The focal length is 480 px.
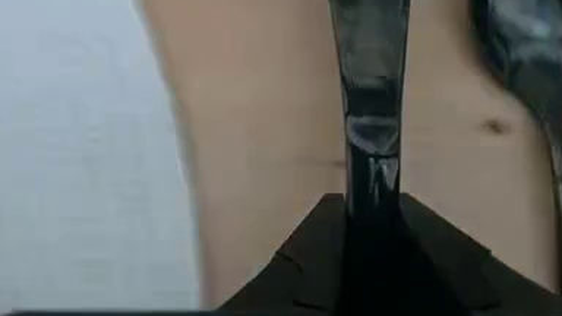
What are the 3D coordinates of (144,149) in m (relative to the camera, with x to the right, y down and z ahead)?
(-0.034, -0.002, 0.123)

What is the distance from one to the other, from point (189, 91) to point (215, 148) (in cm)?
1.7

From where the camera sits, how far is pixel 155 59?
12.5 centimetres

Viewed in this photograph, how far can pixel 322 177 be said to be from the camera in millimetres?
124

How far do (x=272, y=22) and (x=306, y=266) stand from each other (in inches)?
3.09

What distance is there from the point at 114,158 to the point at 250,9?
0.172 ft

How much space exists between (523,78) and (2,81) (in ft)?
0.440

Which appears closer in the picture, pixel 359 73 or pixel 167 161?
pixel 359 73

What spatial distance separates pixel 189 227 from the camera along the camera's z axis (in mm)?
121

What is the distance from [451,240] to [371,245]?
0.048ft

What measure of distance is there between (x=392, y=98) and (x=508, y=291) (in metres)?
0.039

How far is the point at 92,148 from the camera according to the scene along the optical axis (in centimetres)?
12.3

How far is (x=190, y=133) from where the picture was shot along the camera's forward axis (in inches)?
4.94

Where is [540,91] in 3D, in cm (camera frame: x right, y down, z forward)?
(7.0, -1.8, 12.1)

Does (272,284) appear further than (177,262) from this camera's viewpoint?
No

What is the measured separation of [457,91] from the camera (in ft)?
0.413

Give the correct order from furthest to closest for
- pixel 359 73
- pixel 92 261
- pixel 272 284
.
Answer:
pixel 92 261
pixel 359 73
pixel 272 284

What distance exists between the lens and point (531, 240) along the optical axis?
12.2cm

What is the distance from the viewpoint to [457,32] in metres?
0.127

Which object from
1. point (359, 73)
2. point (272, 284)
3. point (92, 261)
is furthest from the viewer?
point (92, 261)

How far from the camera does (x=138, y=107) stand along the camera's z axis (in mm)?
124

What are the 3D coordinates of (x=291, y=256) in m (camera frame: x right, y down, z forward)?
(0.002, 0.015, 0.074)

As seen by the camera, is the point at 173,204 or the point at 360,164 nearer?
the point at 360,164
